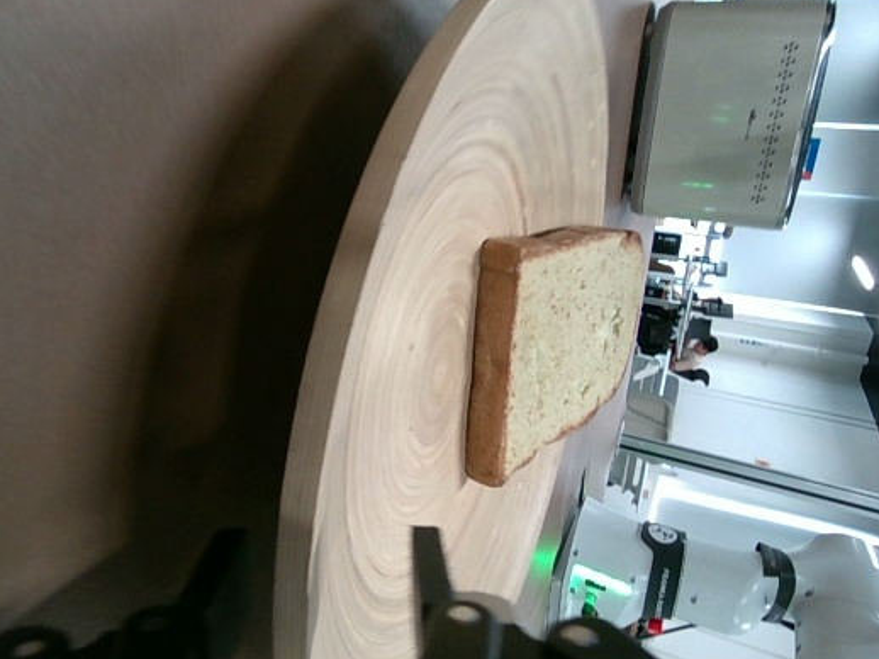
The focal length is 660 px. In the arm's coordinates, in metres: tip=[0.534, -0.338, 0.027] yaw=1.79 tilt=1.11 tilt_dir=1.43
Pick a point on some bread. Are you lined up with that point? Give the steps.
Bread: at (557, 291)
Where the gripper would land if lowered straight down: (232, 525)
Error right in the picture ≈ 0.183 m
Error up in the picture ≈ 0.011 m
Picture right, in the arm's axes = (cos(yaw), sin(yaw)) = (cos(1.79), sin(1.79)) = (-0.217, 0.976)
Picture up, in the arm's axes = (-sin(yaw), cos(yaw)) = (-0.976, -0.217)
Move = error right × picture right + error up × picture up = 0.183 × (-0.217, 0.976) + 0.011 × (-0.976, -0.217) = (-0.050, 0.176) m
New position = tip + move = (0.534, -0.338) + (-0.050, 0.176) = (0.484, -0.162) m
Distance to move = √((-0.050)² + 0.176²) = 0.183 m
Lined up (within 0.02 m)? 0.183 ≥ 0.02, so no
